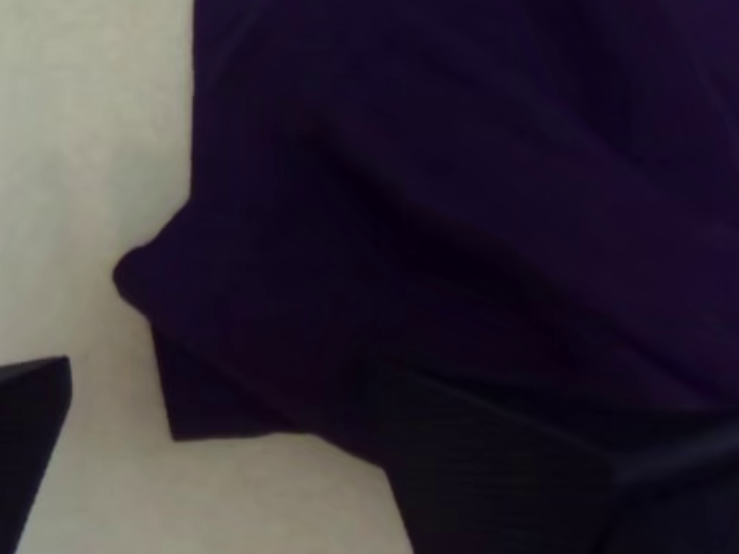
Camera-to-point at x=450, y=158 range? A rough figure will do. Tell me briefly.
I'd say 138 mm.

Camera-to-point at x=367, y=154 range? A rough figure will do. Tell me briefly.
I'd say 133 mm.

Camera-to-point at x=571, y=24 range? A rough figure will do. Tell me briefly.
I'd say 155 mm.

